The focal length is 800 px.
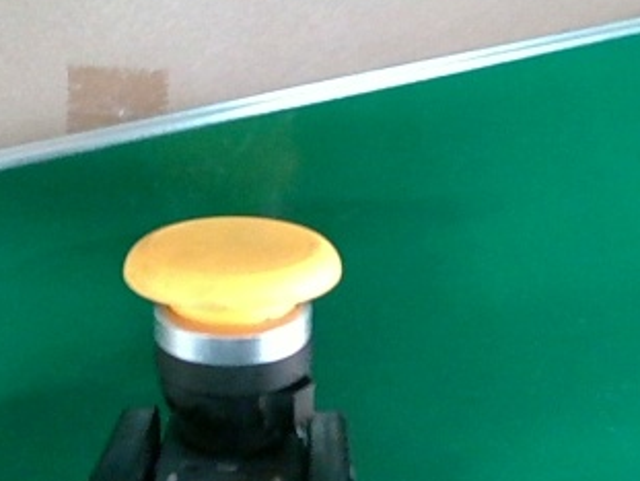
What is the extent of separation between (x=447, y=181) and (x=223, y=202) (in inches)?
1.94

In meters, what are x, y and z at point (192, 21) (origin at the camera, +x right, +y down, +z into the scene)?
(-0.038, -0.065, 0.229)

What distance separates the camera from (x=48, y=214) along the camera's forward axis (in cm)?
16.7

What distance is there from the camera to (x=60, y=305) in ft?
0.57

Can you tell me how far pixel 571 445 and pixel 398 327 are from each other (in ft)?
0.17

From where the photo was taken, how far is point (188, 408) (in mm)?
144

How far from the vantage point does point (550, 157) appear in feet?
0.58

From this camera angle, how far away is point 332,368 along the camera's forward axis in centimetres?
18.4

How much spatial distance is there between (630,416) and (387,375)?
61 mm

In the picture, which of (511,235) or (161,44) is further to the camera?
(161,44)

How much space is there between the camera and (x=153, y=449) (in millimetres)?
153

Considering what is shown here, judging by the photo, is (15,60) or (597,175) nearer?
(597,175)

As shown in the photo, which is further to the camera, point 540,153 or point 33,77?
point 33,77

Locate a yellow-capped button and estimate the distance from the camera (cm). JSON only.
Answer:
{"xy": [231, 352], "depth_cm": 13.8}

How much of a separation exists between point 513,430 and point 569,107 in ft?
0.25

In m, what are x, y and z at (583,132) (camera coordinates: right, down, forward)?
(0.058, -0.024, 0.177)

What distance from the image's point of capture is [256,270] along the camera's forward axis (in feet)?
0.46

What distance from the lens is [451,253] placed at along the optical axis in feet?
0.59
